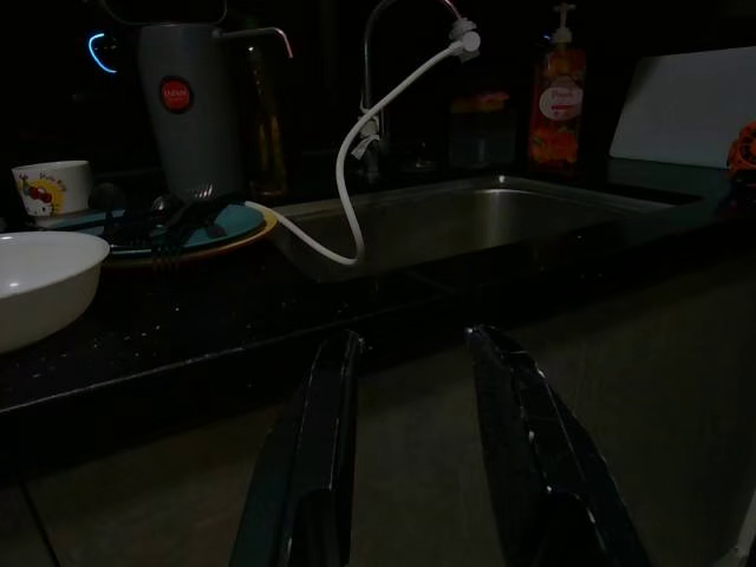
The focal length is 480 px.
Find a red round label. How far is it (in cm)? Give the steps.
Pixel: (176, 92)
Edges: (176, 77), (176, 113)
Span in the image = 113 - 77 = 36 px
Physical span ≈ 4.5 cm
Distance = focal length * physical span / span in the image = 480 * 4.5 / 36 = 60.0 cm
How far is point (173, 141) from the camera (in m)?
0.643
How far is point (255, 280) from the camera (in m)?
0.410
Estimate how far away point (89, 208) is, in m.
0.610
